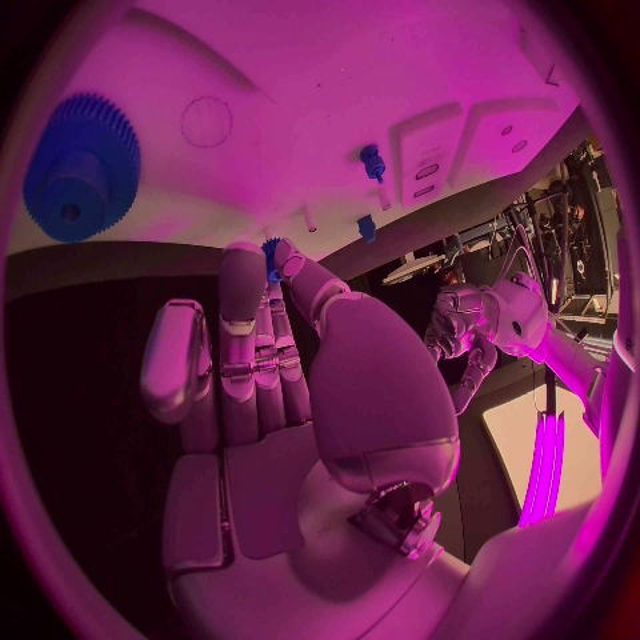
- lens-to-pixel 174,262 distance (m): 0.13
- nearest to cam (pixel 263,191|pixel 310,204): pixel 263,191
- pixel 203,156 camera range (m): 0.06
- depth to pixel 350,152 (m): 0.10
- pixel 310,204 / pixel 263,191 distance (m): 0.05
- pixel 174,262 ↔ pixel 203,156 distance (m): 0.10
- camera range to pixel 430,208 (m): 0.22
